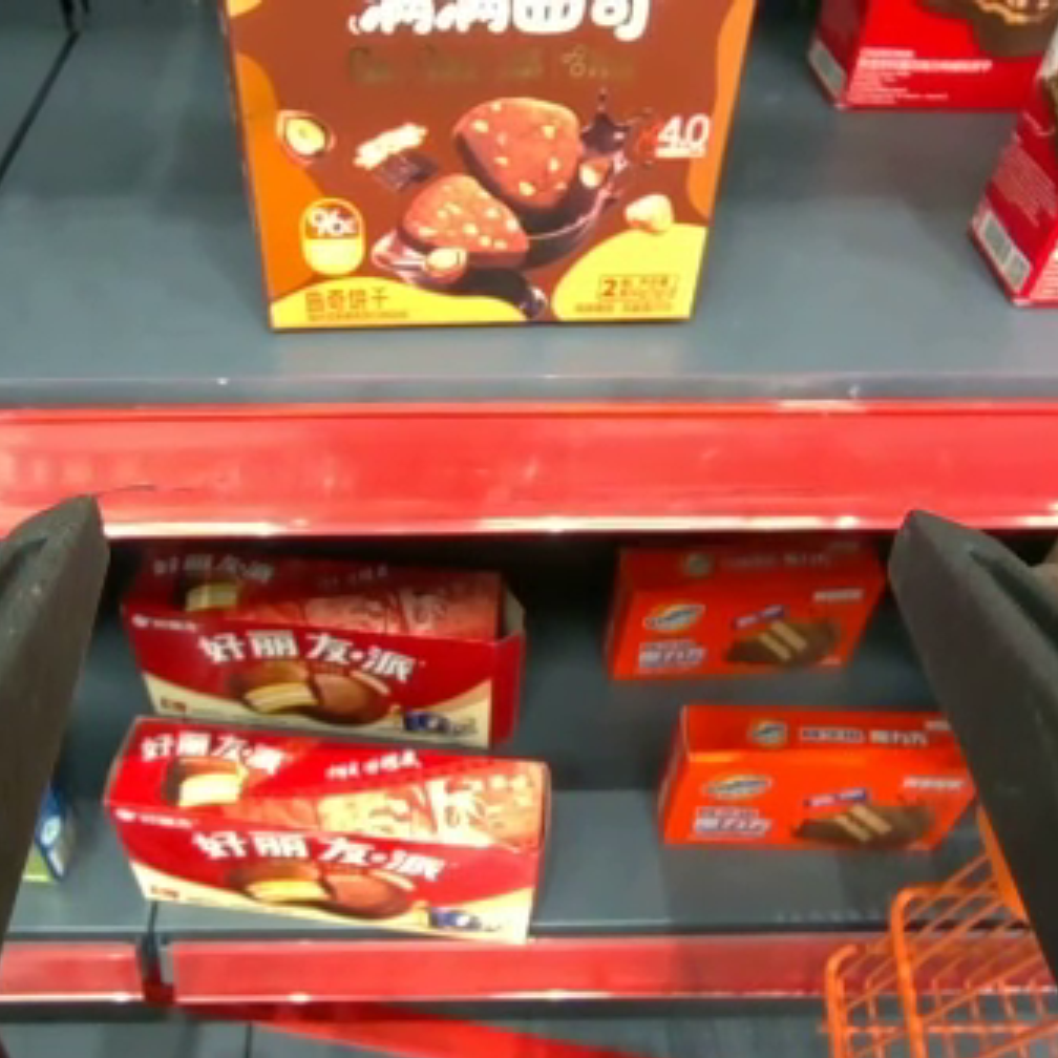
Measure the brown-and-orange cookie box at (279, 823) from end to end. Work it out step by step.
Real size ≈ 22.0 cm
Opposite edges: (104, 803), (538, 854)
Apparent size = sqrt((538 - 104)^2 + (854 - 803)^2) = 437 px
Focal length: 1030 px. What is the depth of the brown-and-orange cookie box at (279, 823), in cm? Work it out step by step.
Distance from the camera = focal length * real size / apparent size = 1030 * 22.0 / 437 = 51.9 cm
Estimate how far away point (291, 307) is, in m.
0.303
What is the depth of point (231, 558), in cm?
62.8
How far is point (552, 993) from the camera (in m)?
0.608
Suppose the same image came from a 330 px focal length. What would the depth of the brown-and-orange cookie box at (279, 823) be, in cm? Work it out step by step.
Distance from the camera = focal length * real size / apparent size = 330 * 22.0 / 437 = 16.6 cm
